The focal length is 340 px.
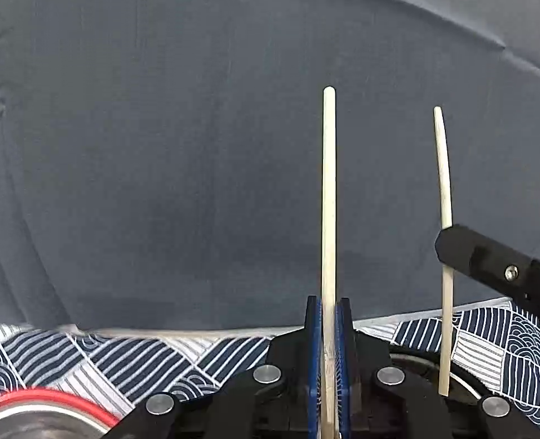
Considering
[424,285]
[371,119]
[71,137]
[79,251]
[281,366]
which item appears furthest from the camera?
[424,285]

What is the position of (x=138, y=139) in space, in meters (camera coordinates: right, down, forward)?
(-0.087, -0.051, 0.207)

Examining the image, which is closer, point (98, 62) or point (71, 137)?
point (98, 62)

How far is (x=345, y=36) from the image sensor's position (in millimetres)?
188

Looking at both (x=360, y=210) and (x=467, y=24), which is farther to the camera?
(x=360, y=210)

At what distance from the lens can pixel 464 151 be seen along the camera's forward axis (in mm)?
253

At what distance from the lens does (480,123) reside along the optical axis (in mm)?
238

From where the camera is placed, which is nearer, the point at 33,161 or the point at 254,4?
the point at 254,4

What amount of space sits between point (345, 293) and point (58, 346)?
0.979 ft

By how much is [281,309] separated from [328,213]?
21.4cm

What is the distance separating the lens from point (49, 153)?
199 millimetres

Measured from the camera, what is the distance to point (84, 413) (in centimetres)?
18.6

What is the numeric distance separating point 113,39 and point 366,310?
0.343 meters

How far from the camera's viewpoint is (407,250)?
310 millimetres

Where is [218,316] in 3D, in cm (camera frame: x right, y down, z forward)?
(-5.1, 9.2, 31.8)

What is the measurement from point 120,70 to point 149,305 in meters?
0.203

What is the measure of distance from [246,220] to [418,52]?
6.90 inches

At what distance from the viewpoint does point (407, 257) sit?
317 millimetres

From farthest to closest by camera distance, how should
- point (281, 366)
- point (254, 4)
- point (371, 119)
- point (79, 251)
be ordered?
point (79, 251) → point (371, 119) → point (254, 4) → point (281, 366)

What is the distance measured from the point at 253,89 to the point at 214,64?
2.9cm

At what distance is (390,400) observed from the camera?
69 millimetres

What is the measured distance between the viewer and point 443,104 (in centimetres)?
22.4

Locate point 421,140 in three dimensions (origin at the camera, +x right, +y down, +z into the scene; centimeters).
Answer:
(11.5, -6.2, 24.1)
